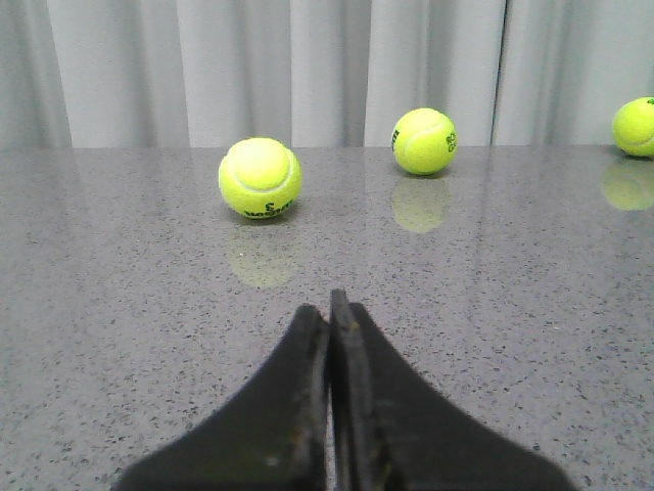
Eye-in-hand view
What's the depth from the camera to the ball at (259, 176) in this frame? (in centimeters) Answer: Around 39.9 centimetres.
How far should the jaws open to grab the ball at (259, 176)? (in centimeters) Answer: Looks like 7.0 centimetres.
